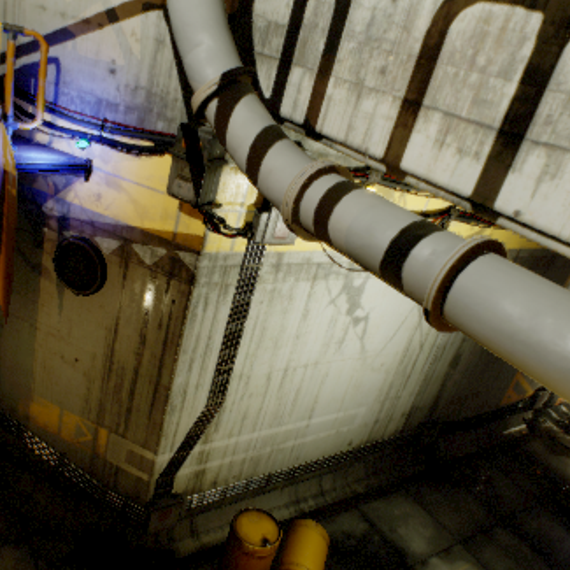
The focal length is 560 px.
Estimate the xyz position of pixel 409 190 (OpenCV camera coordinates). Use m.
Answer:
(1.81, -1.39, 8.56)

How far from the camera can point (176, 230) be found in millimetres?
6907

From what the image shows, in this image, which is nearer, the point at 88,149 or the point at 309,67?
the point at 309,67

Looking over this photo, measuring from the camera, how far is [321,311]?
8.80 metres

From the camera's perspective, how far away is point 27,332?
8.22 meters

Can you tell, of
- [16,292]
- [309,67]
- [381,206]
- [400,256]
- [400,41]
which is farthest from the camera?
[16,292]

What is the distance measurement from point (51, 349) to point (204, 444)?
2.76 meters

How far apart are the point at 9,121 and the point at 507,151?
540 cm

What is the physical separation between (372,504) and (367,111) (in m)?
9.17

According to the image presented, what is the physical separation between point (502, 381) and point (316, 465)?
5839 millimetres

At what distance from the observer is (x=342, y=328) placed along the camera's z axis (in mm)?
9332

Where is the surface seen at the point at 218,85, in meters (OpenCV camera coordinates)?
(-0.58, -1.70, 4.81)

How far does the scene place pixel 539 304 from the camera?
9.97ft

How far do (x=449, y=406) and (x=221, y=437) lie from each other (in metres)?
6.43

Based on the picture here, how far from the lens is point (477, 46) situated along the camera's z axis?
384 centimetres

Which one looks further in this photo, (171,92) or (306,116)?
(171,92)

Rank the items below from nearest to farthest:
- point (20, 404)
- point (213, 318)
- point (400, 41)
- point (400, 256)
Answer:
point (400, 256) < point (400, 41) < point (213, 318) < point (20, 404)

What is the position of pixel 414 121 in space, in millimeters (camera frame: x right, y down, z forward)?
(931, -1187, 4240)

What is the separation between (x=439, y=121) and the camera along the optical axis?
4.08m

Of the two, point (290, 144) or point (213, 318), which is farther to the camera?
point (213, 318)

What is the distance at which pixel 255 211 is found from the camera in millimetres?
7049

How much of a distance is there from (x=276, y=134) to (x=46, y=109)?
3673 mm

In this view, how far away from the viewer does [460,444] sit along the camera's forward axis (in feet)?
46.6
